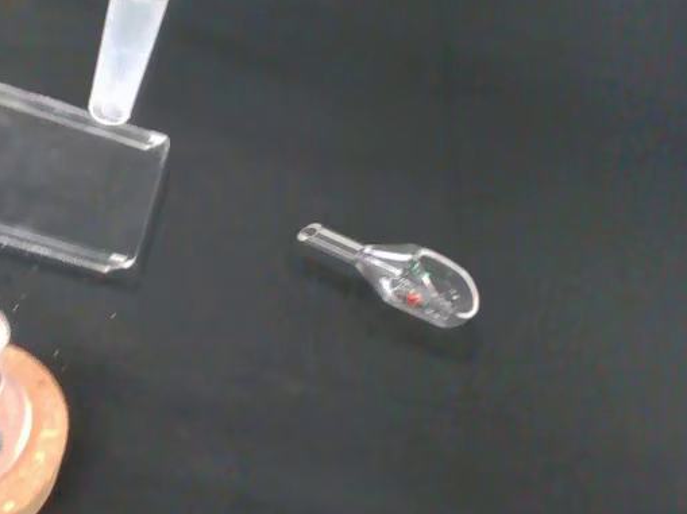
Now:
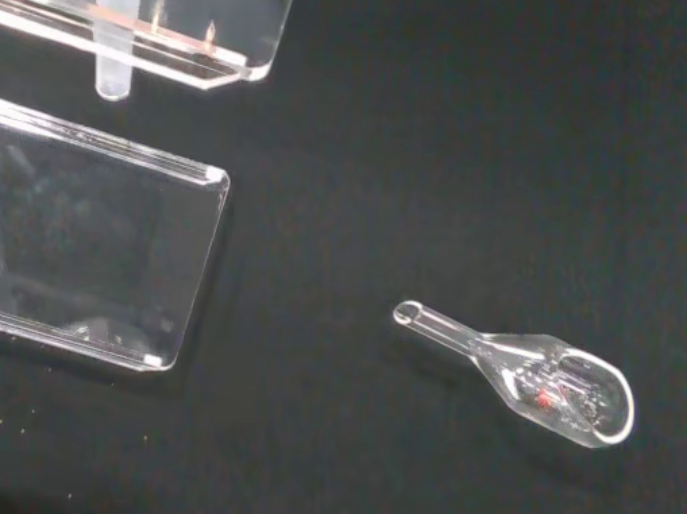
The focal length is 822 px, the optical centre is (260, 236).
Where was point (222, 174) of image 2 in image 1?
[163, 138]
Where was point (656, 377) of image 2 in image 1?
[494, 287]
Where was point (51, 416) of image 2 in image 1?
[38, 299]
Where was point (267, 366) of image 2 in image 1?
[205, 271]
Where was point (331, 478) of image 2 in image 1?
[259, 346]
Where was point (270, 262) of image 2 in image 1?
[202, 202]
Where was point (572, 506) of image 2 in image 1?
[440, 369]
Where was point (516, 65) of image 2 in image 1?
[375, 83]
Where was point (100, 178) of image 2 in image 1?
[66, 140]
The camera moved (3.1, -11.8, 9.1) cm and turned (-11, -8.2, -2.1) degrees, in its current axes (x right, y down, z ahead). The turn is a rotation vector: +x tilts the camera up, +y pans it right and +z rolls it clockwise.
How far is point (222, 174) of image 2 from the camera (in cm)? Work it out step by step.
Same point in image 1: (163, 138)
Lens distortion: small
With the camera's turn undone = (163, 138) rotated by (11, 8.2, 2.1) degrees = (287, -28)
Parallax in y = -28 - 174 = -202 px
Pixels from centre = -28 - 236 = -264 px
Depth = (focal length * move down - pixels from centre * move ahead) / parallax = (822 * (-11.8) - (-264) * 9.1) / (-202) = (-9699.6 - (-2402.4)) / (-202) = -7297.2 / (-202) = 36.1 cm
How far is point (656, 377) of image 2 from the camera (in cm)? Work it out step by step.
Same point in image 1: (494, 287)
Lens distortion: small
With the camera's turn undone = (494, 287) rotated by (11, 8.2, 2.1) degrees = (630, 138)
Parallax in y = 138 - 377 = -239 px
Pixels from centre = 138 - 236 = -98 px
Depth = (focal length * move down - pixels from centre * move ahead) / parallax = (822 * (-11.8) - (-98) * 9.1) / (-239) = (-9699.6 - (-891.8)) / (-239) = -8807.8 / (-239) = 36.9 cm
